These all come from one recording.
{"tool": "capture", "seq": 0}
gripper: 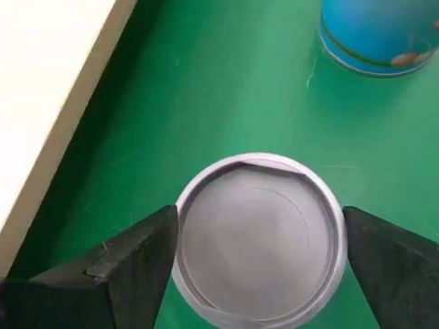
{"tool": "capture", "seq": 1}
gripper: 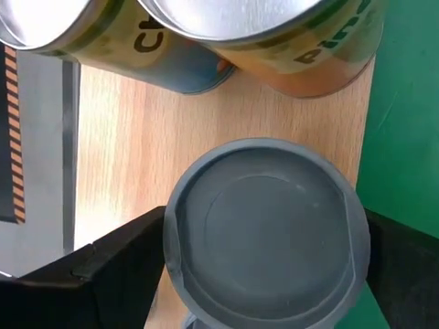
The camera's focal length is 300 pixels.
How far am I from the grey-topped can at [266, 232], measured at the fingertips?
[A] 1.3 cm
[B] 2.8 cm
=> [A]
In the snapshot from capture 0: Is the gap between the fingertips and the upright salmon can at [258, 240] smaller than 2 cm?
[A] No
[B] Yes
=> [B]
